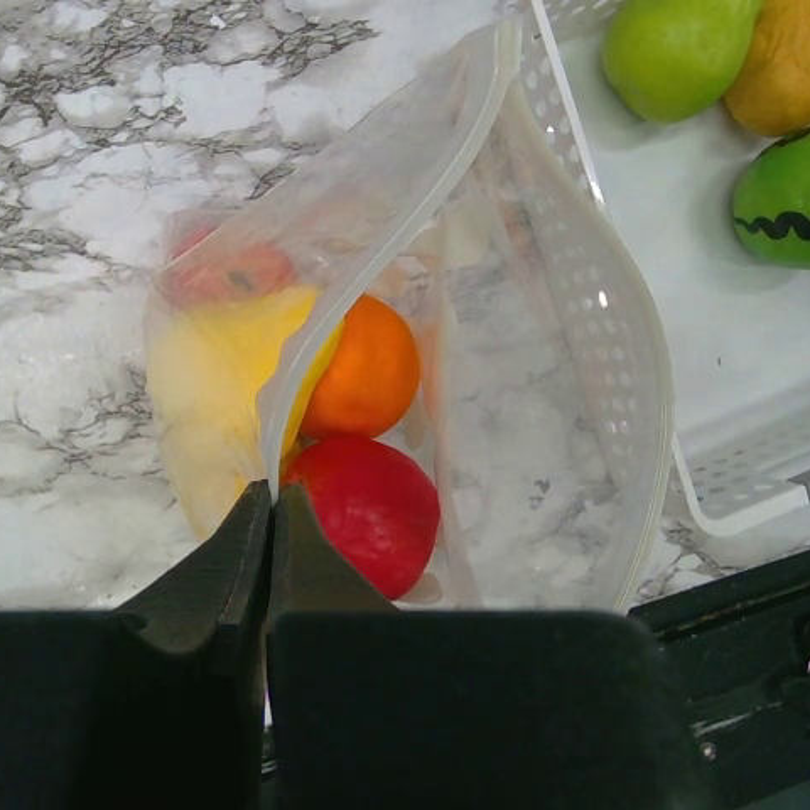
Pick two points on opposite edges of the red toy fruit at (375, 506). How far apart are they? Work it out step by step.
True size: about 6.9 cm
Edge pixels: (315, 446), (427, 558)
Size in the image = sqrt((427 - 315)^2 + (558 - 446)^2) = 158 px
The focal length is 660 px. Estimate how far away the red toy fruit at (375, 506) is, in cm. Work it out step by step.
Depth = focal length * true size / size in the image = 660 * 6.9 / 158 = 28.8 cm
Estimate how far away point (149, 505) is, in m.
0.374
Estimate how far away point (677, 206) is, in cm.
40.6
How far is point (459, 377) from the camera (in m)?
0.396
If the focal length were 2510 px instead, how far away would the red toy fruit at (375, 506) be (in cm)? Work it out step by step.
Depth = focal length * true size / size in the image = 2510 * 6.9 / 158 = 109.6 cm
